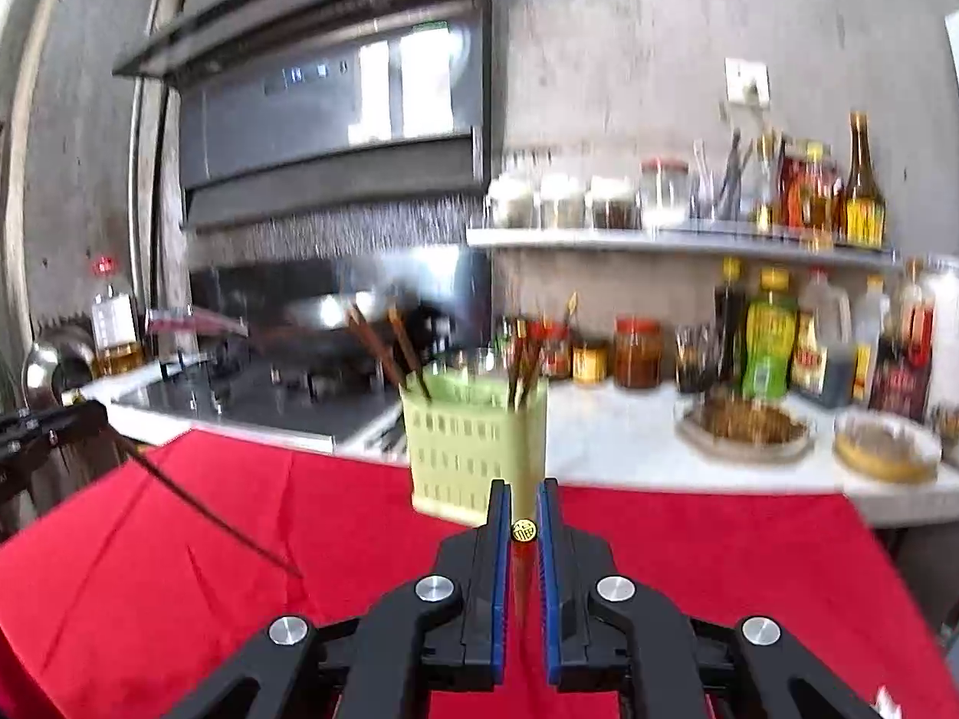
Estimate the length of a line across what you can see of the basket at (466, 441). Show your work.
Actual size ≈ 14.0 cm
Edge pixels: (407, 446), (544, 451)
Apparent size = √((544 − 407)² + (451 − 446)²) = 137 px
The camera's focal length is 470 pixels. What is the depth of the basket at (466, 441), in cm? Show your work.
Distance from the camera = focal length × actual size / apparent size = 470 × 14.0 / 137 = 48.0 cm
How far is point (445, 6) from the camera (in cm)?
70.6
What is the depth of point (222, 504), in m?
0.471
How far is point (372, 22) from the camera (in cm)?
74.3
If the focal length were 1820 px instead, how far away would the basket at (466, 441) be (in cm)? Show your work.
Distance from the camera = focal length × actual size / apparent size = 1820 × 14.0 / 137 = 186.0 cm
